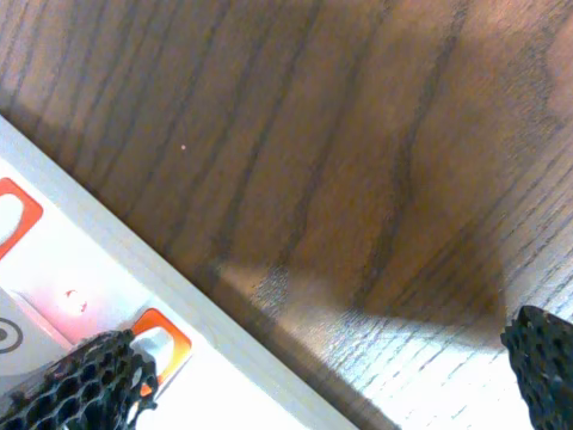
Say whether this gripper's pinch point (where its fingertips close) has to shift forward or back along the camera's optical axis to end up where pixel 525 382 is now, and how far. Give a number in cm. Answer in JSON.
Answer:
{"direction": "back", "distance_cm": 1.8}

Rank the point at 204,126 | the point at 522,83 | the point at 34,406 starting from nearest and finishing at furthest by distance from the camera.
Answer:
the point at 34,406
the point at 522,83
the point at 204,126

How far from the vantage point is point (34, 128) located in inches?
4.96

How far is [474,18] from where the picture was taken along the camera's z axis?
92 mm

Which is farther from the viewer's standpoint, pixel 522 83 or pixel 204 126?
pixel 204 126

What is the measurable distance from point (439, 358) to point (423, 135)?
0.062 meters

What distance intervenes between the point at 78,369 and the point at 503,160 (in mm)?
109

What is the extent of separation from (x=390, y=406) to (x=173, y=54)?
0.120 meters

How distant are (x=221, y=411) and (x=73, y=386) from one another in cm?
3.6

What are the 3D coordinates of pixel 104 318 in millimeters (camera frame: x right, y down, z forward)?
(-47, 27, 103)

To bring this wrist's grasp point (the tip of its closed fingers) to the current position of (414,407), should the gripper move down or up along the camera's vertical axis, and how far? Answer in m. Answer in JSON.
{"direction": "down", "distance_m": 0.021}

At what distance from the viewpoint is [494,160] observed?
0.096 meters

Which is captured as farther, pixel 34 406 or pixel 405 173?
pixel 405 173

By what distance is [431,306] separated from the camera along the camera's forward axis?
105 mm

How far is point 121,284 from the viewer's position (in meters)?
0.104

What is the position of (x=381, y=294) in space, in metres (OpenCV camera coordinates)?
(0.027, 0.022, 0.108)

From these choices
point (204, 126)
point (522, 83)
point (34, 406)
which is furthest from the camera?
point (204, 126)

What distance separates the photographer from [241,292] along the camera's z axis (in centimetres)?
11.7

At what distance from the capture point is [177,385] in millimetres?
100

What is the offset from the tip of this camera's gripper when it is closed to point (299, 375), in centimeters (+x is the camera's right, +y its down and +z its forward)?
(0.0, 1.4, 2.2)

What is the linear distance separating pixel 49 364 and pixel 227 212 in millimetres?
56

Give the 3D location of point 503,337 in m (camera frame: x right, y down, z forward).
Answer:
(0.055, 0.031, 0.095)

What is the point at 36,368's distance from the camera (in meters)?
0.082

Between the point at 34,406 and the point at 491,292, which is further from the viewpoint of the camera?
the point at 491,292

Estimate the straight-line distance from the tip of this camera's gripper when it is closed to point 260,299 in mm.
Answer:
26

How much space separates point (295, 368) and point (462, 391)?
4.8 centimetres

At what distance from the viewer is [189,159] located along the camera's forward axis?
0.115 meters
